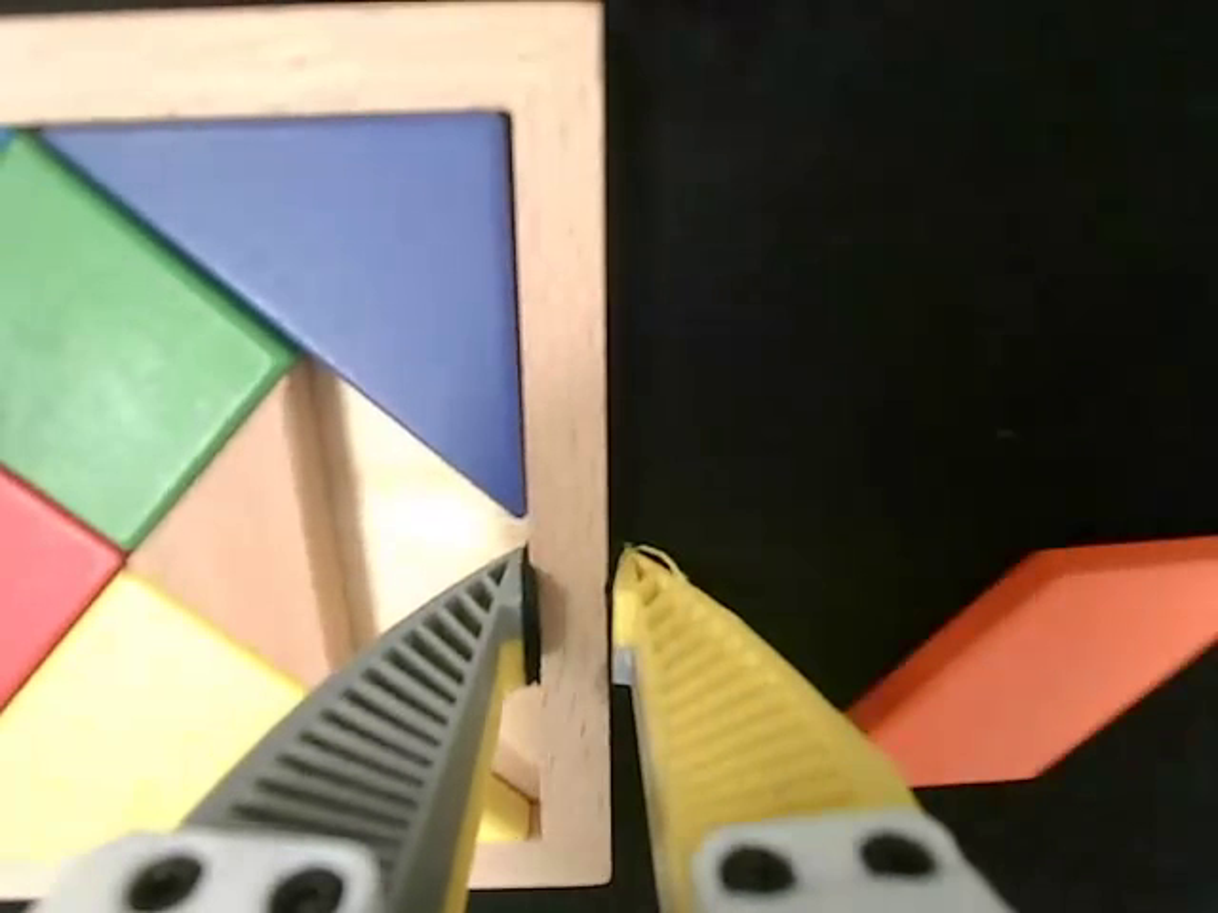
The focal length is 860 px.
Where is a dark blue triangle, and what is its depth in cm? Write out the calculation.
Pixel: (362, 229)
Edge pixels: (281, 327), (450, 114)
Span in the image = √((450 − 281)² + (327 − 114)²) = 272 px
Real span ≈ 3.4 cm
Depth = focal length × real span / span in the image = 860 × 3.4 / 272 = 10.8 cm
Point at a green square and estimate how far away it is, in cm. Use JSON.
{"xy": [134, 366], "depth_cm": 11.0}
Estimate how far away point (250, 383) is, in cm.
11.2
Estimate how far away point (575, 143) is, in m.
0.096
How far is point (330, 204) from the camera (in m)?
0.102
